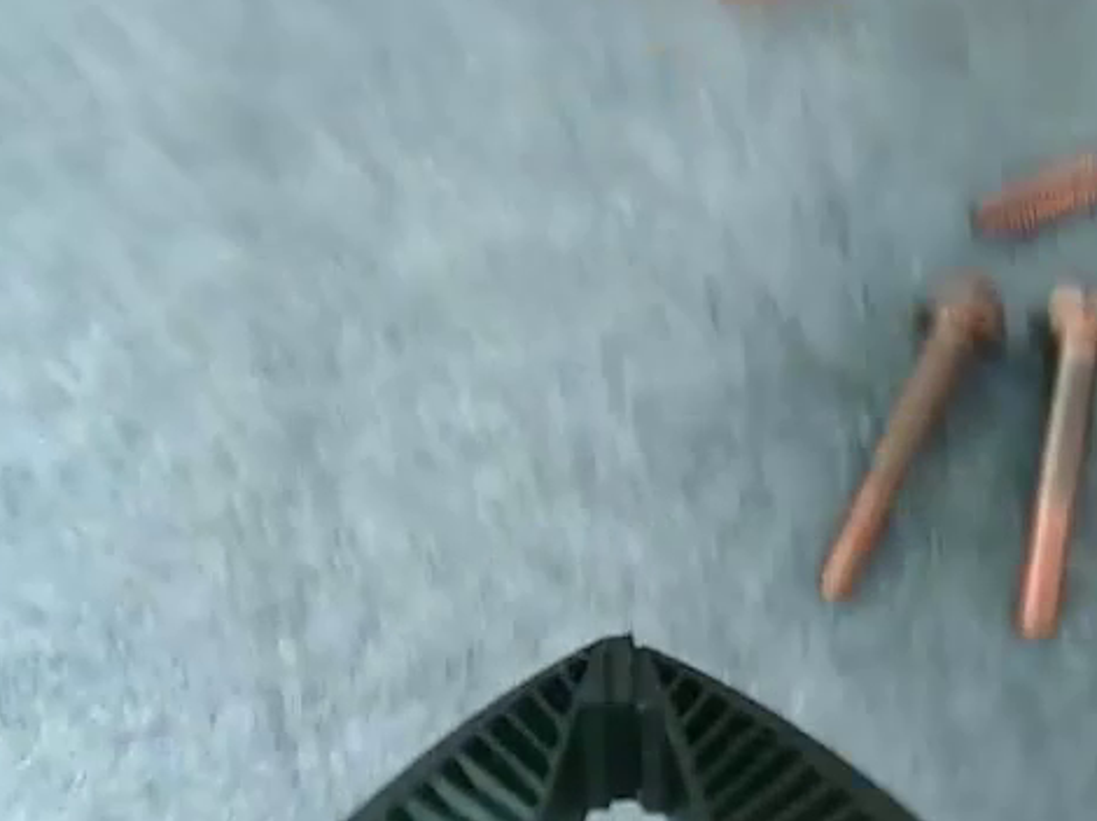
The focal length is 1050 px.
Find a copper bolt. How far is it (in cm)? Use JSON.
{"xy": [965, 320], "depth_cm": 22.3}
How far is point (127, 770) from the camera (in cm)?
23.9
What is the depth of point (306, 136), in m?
0.256
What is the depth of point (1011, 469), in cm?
22.9
